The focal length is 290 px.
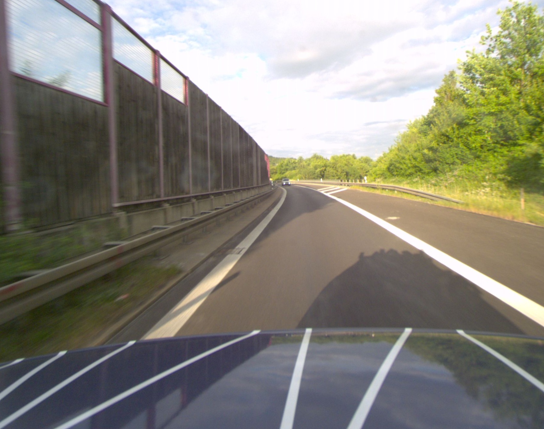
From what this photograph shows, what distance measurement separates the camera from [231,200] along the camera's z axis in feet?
49.9

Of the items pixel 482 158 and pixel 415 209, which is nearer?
pixel 415 209

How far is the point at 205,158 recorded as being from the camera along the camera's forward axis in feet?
37.9

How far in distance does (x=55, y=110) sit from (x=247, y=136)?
54.3 feet

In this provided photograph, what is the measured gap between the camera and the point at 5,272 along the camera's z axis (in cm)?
338

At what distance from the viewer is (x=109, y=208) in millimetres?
6274

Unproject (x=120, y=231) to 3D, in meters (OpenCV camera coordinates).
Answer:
(-2.95, 0.29, 6.40)

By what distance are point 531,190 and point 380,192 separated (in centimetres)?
1172

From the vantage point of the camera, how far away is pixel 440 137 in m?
19.4

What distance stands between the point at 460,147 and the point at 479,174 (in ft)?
9.63

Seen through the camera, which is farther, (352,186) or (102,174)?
(352,186)

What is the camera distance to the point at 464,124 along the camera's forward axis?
59.7 feet

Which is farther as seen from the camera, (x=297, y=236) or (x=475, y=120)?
(x=475, y=120)

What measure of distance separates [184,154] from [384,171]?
2694cm

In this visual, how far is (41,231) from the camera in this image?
484 cm

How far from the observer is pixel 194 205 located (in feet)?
33.7

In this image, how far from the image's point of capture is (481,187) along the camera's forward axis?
14615 mm

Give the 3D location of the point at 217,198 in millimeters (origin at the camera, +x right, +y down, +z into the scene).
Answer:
(-2301, -750, 13377)

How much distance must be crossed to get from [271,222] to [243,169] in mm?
8012

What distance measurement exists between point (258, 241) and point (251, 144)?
1555 centimetres

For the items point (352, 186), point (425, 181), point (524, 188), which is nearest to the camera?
point (524, 188)

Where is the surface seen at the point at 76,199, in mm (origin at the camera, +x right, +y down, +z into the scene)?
(-3242, -289, 5442)

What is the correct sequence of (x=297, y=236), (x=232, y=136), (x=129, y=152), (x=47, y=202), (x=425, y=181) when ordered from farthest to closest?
(x=425, y=181), (x=232, y=136), (x=297, y=236), (x=129, y=152), (x=47, y=202)
